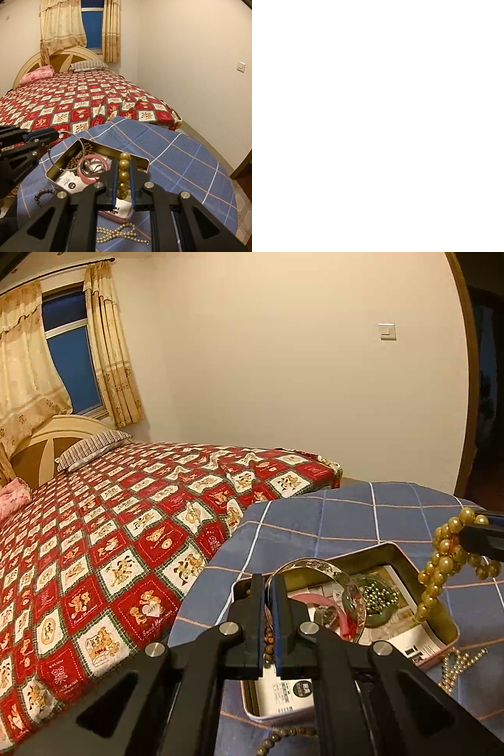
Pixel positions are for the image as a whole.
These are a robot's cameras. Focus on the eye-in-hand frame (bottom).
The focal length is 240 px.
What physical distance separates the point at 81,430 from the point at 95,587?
185.3 centimetres

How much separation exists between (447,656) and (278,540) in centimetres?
27.4

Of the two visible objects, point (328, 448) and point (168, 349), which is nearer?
point (328, 448)

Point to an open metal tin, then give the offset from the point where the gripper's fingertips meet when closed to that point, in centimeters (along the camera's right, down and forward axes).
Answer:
(398,553), offset (16.4, 1.2, 10.9)

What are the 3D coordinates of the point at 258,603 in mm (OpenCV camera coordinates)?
(2, 42, 94)

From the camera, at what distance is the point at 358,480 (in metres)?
1.434

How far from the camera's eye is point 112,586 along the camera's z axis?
32.3 cm

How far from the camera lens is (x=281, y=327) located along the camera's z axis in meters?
1.192

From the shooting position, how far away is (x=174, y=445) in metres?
1.167

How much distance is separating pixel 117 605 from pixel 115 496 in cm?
50.9

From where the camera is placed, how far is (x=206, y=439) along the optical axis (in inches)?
85.84

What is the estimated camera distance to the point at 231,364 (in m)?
1.575

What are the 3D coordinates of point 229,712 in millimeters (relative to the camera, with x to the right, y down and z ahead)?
(-23, 185, 152)

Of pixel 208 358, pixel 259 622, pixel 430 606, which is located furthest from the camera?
pixel 208 358

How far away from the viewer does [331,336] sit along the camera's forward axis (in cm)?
105.4

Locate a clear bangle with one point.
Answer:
[340, 581]

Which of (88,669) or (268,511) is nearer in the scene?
(88,669)

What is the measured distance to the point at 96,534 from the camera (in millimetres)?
476

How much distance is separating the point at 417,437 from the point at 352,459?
0.446 m
